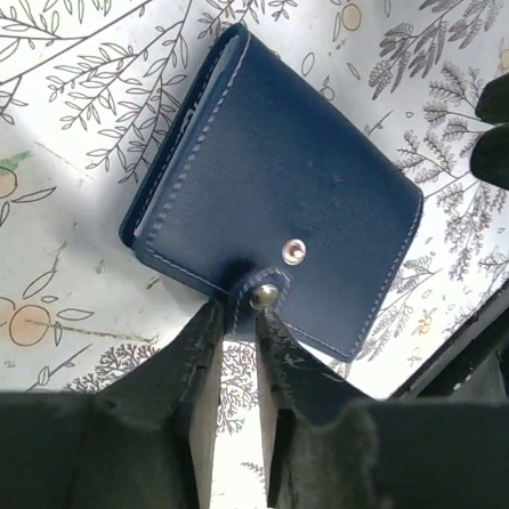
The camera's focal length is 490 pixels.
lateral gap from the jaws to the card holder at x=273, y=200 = right: 1.1 centimeters
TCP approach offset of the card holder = 2.9 centimeters
